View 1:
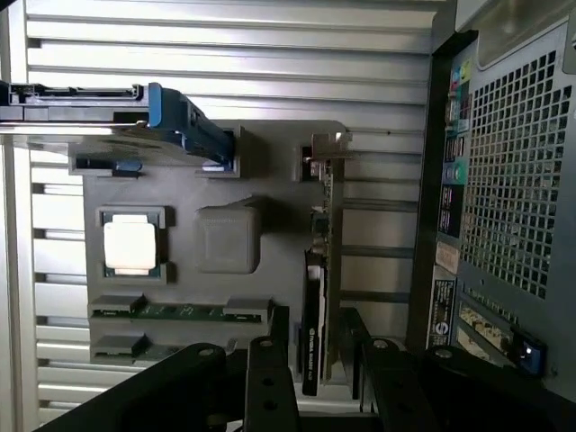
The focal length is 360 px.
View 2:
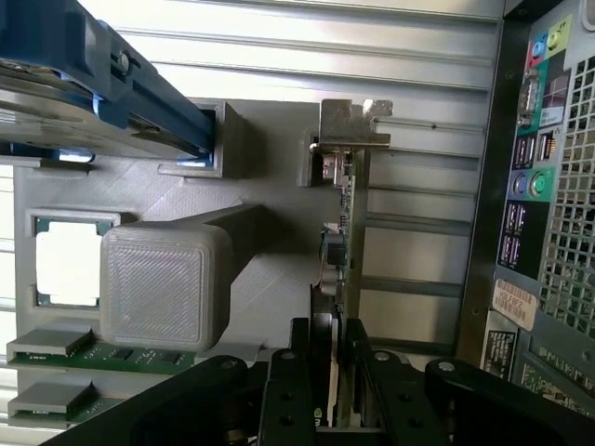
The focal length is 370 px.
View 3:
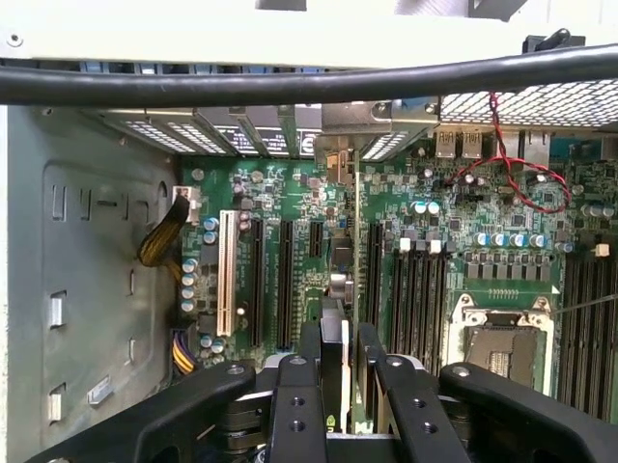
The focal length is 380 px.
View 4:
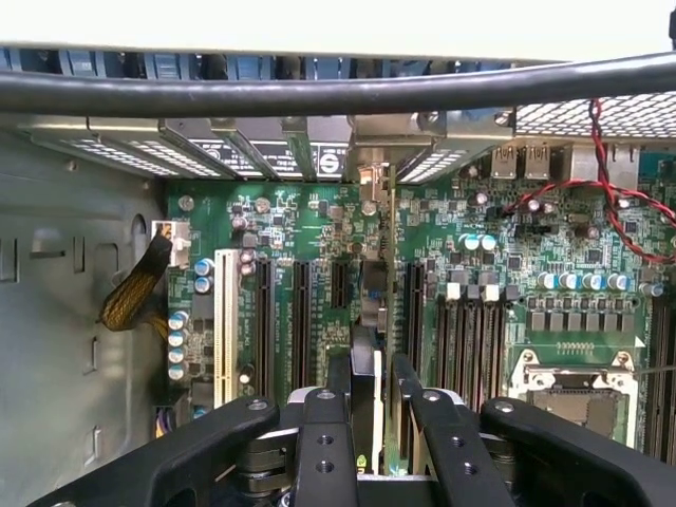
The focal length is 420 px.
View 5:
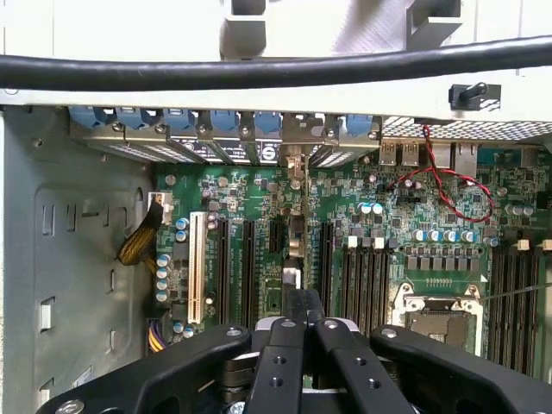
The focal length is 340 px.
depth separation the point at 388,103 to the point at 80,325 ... 58 mm
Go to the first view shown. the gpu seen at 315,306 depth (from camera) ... 224 mm
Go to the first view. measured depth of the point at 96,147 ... 188 mm
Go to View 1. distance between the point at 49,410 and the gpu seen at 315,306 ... 291 mm
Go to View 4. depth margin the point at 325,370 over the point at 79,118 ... 117 mm
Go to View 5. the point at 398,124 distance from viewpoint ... 201 mm
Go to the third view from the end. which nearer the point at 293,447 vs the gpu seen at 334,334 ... The point at 293,447
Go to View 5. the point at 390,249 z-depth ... 260 mm
